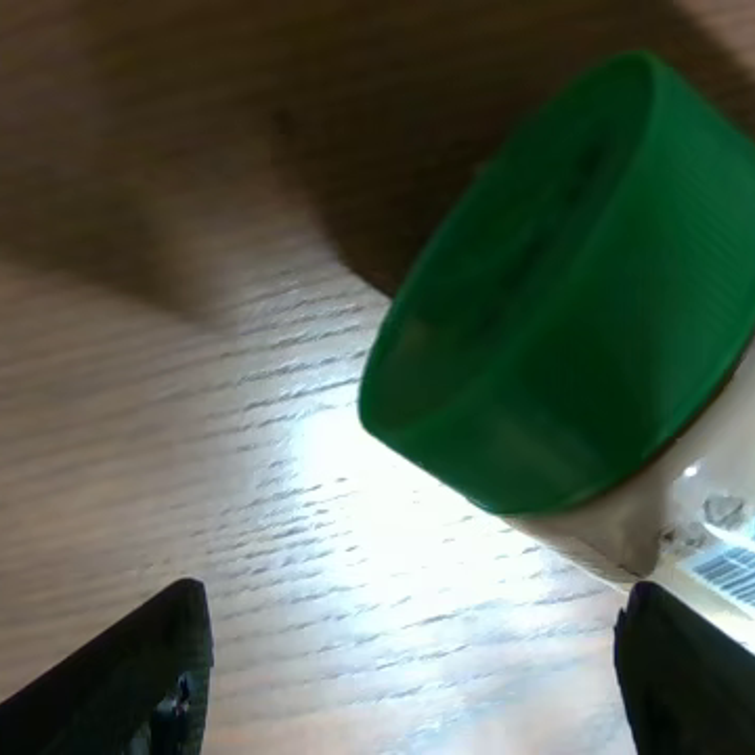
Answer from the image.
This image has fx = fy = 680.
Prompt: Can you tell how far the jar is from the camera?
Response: About 0.082m from the camera.

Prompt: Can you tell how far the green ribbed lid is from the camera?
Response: About 0.081m from the camera.

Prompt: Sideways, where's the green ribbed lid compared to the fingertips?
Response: Something like 0.020m to the right.

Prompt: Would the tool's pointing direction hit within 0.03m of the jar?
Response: Nope

